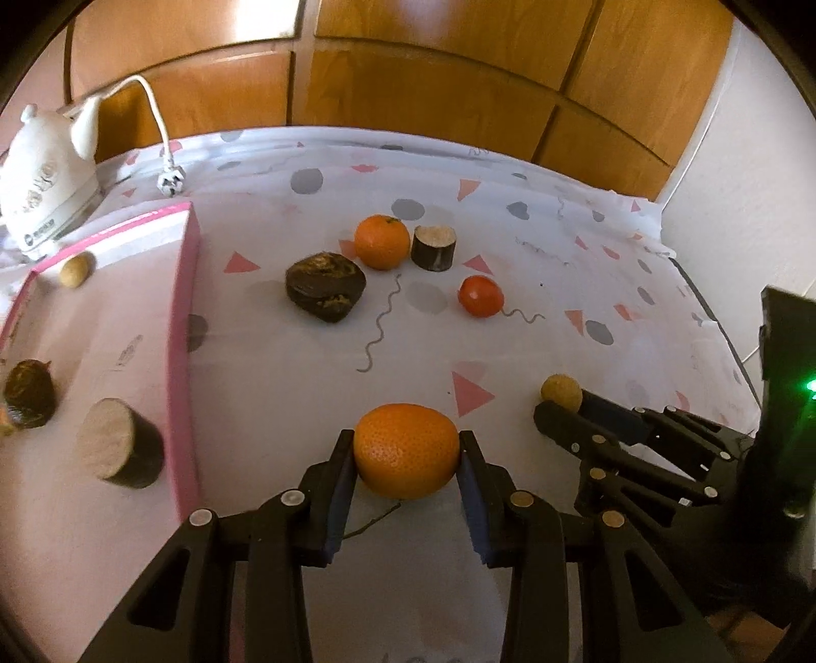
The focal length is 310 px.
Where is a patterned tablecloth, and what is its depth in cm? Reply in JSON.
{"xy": [560, 306], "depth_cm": 23.7}
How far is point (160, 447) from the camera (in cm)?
10.3
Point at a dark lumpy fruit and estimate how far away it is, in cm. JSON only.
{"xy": [324, 287], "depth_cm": 16.3}
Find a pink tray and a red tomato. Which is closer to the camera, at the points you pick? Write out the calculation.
Pink tray: at (183, 327), depth: about 13.6 cm
Red tomato: at (479, 297), depth: about 19.4 cm
Depths: 13.6 < 19.4
Closer: pink tray
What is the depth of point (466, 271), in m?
0.235
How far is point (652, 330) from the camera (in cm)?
25.9
